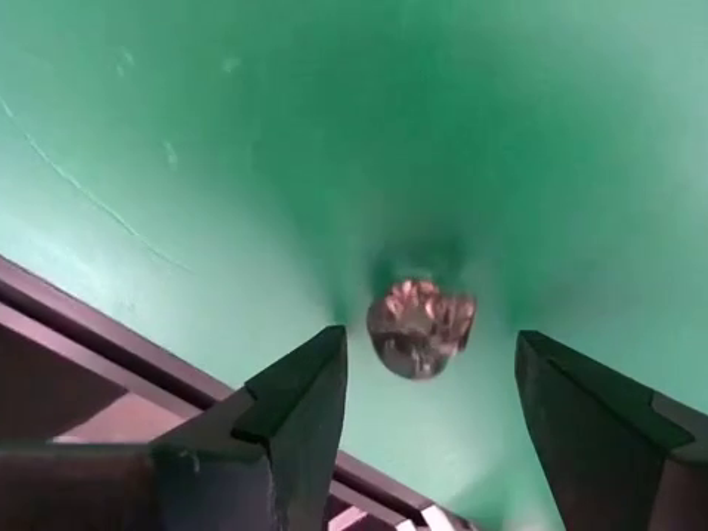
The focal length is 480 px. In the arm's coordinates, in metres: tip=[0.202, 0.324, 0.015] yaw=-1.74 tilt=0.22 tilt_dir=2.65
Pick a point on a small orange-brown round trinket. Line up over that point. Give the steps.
Small orange-brown round trinket: at (420, 327)
Going straight down, the gripper lands at: (436, 319)
Offset right in the picture ≈ -0.003 m
Offset up in the picture ≈ 0.009 m
Picture right, in the arm's axes = (cos(yaw), sin(yaw)) = (cos(-1.74), sin(-1.74)) = (-0.168, -0.986)
Picture up, in the arm's axes = (-sin(yaw), cos(yaw)) = (0.986, -0.168)
Move = offset right · picture right + offset up · picture up = -0.003 · (-0.168, -0.986) + 0.009 · (0.986, -0.168) = (0.009, 0.001) m
Target = tip + move = (0.202, 0.324) + (0.009, 0.001) = (0.211, 0.325) m
Length of the move = √(0.009² + 0.001²) = 0.009 m
Lined up to begin with (within 0.02 m)? 0.009 < 0.02, so yes
